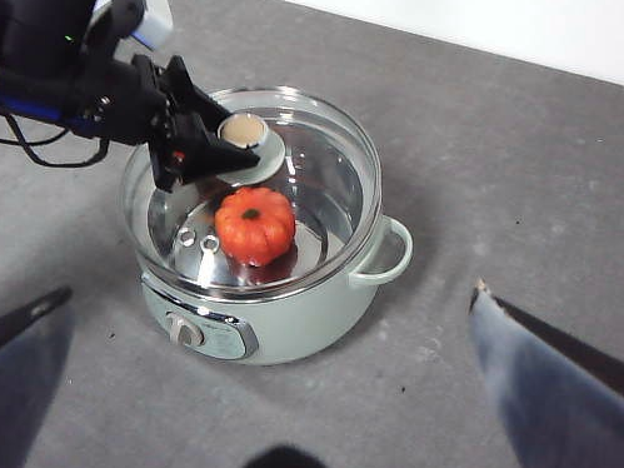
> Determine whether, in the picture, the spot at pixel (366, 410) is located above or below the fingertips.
below
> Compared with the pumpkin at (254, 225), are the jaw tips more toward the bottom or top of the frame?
bottom
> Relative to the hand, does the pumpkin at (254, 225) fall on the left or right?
left
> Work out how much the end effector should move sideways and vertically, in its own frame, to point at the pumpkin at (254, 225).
1.9 centimeters left / 15.0 centimeters down
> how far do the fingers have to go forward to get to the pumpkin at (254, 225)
37.2 centimeters
